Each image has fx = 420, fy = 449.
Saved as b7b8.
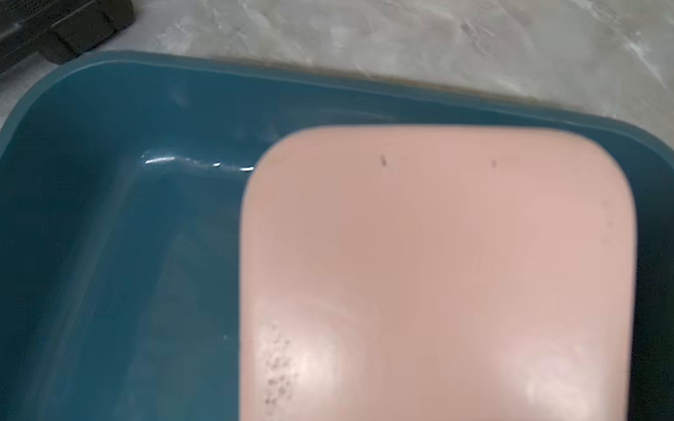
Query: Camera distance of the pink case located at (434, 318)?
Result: 7.0 cm
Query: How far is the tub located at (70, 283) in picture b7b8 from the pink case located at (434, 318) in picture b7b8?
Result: 26.2 cm
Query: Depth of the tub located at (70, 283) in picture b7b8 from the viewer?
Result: 26.8 cm
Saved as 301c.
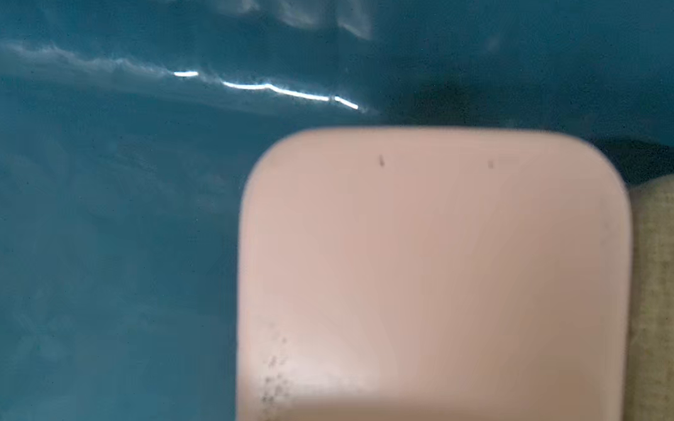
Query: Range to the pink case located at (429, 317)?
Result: 6.9 cm
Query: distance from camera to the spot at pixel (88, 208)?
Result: 13.6 cm
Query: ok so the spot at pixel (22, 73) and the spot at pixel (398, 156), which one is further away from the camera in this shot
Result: the spot at pixel (22, 73)
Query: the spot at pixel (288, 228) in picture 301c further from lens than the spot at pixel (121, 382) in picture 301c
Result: no
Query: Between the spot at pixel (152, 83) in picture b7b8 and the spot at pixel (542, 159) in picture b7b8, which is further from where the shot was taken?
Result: the spot at pixel (152, 83) in picture b7b8
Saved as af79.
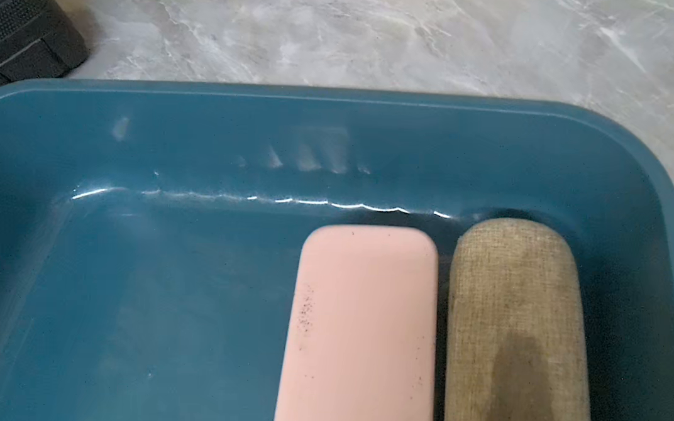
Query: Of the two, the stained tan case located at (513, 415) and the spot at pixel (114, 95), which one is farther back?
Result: the spot at pixel (114, 95)
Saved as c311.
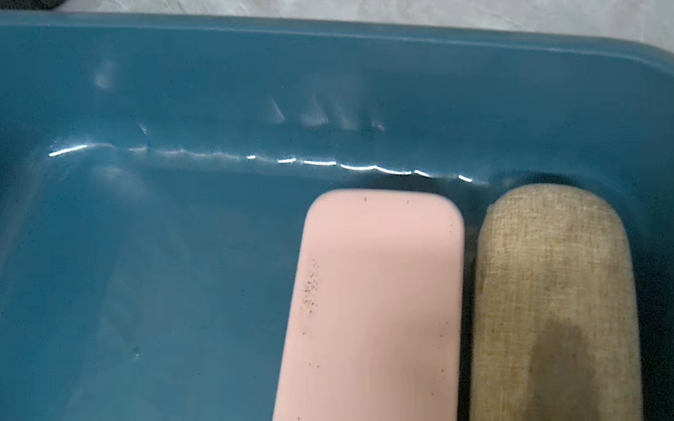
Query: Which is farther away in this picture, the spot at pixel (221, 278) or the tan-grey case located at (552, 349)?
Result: the spot at pixel (221, 278)
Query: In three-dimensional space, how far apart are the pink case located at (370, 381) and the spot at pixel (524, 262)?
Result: 7.3 cm
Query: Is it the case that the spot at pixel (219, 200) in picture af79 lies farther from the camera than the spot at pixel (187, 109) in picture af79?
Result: yes
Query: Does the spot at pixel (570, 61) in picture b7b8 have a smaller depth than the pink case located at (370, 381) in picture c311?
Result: no
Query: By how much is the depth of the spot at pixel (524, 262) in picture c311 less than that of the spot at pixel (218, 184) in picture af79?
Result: 11.5 cm
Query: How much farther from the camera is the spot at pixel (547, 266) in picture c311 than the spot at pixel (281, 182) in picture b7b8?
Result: 7.3 cm
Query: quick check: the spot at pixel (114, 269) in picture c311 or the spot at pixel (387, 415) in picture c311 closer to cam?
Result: the spot at pixel (387, 415) in picture c311
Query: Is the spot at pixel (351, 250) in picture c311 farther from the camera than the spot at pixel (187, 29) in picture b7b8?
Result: no
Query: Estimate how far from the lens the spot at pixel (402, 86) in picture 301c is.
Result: 12.9 cm
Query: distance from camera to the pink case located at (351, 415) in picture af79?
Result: 17.4 cm
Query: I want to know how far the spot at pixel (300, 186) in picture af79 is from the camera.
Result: 25.4 cm
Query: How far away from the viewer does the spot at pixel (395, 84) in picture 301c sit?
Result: 12.9 cm
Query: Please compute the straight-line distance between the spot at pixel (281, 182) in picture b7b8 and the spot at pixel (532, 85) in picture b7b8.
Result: 28.8 cm
